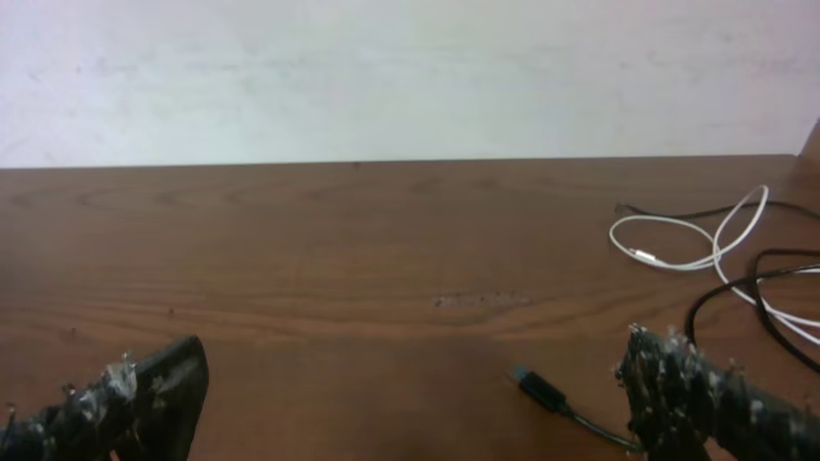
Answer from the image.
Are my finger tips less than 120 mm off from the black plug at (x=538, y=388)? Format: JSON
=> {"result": false}
